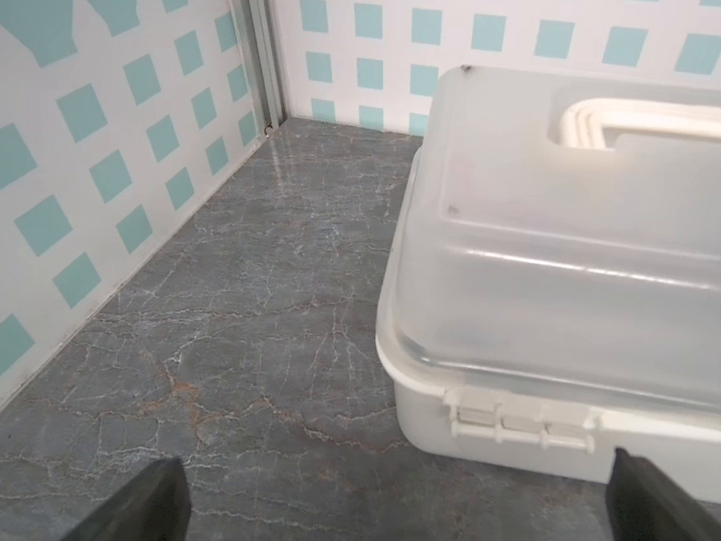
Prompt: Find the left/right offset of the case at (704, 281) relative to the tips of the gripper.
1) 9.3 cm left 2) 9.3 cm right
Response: 2

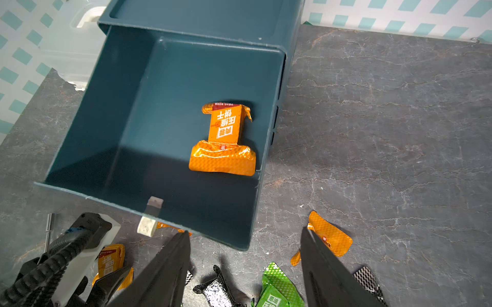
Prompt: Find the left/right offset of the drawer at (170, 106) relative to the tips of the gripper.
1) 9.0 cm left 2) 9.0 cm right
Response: 1

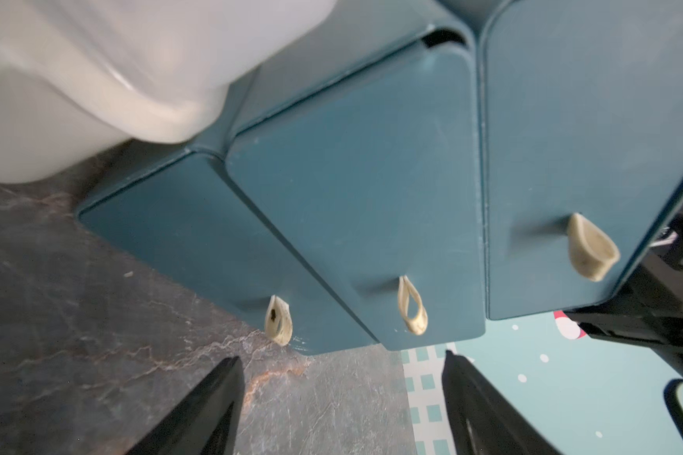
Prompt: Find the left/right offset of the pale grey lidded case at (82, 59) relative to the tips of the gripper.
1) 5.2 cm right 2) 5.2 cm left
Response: 2

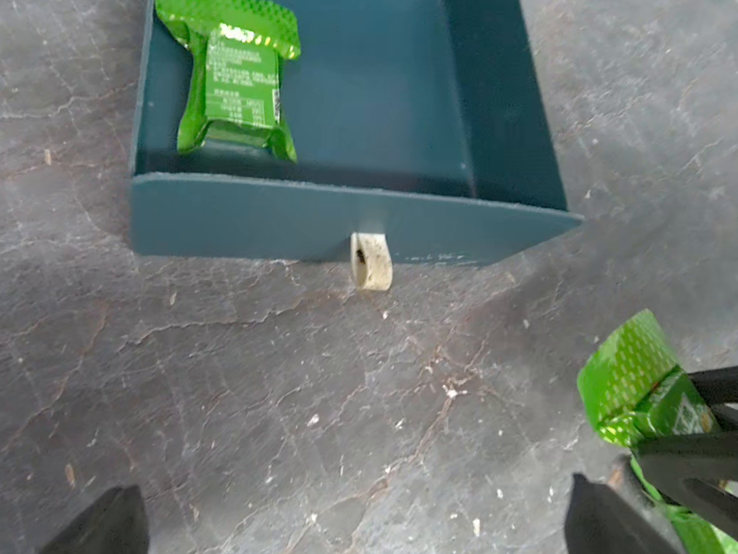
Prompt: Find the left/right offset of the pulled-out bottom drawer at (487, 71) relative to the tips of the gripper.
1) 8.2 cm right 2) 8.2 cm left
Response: 1

